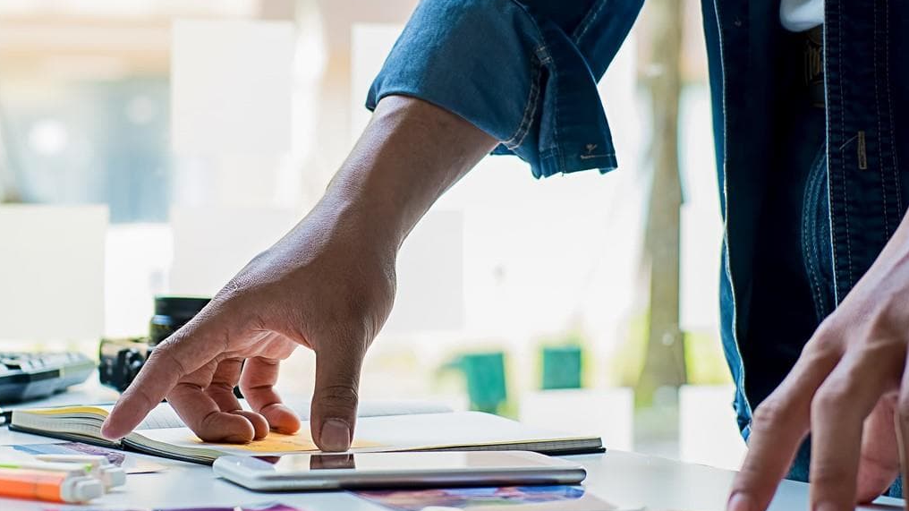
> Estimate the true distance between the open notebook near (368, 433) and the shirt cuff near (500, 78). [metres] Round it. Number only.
0.22
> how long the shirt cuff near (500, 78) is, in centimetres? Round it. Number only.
13
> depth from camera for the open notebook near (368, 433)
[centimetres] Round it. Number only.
117
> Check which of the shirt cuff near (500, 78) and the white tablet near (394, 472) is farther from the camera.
shirt cuff
